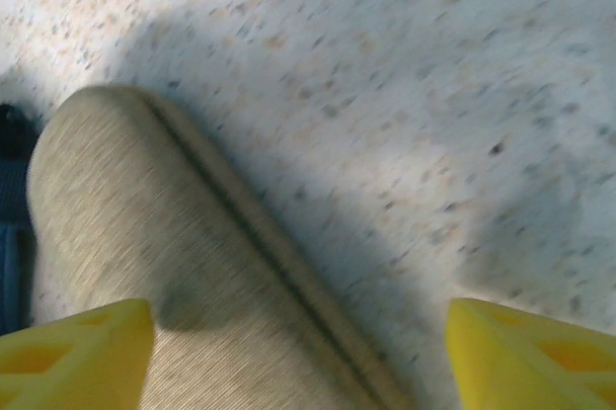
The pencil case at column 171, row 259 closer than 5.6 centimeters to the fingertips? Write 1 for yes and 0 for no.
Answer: 1
